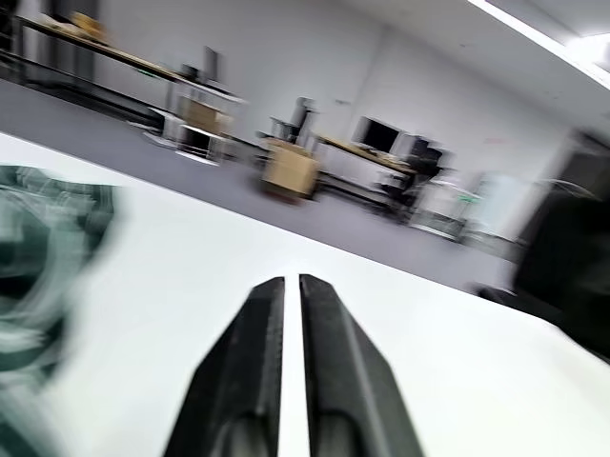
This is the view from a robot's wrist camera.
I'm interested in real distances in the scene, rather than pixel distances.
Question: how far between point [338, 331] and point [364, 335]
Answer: 0.7 centimetres

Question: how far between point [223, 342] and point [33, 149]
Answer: 48.7 centimetres

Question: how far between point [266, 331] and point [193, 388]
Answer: 1.8 centimetres

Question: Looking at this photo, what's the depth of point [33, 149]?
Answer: 38.0 centimetres

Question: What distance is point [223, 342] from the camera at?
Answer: 6.6 centimetres

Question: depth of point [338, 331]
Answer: 6.6 centimetres

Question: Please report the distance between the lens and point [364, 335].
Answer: 6.8 centimetres

